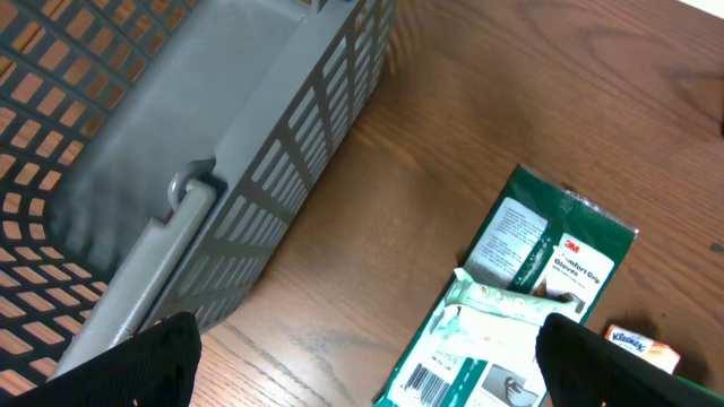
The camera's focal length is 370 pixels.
Taking rightward in the camera view as positive, is the sideways position of the green-and-white pack at (x=551, y=243) minus that of the gripper positive or negative?
Positive.
Assuming grippers parked at each side edge of the image and the closer one picks things up, will the right gripper pick up the green-and-white pack at (x=551, y=243)?
Yes.
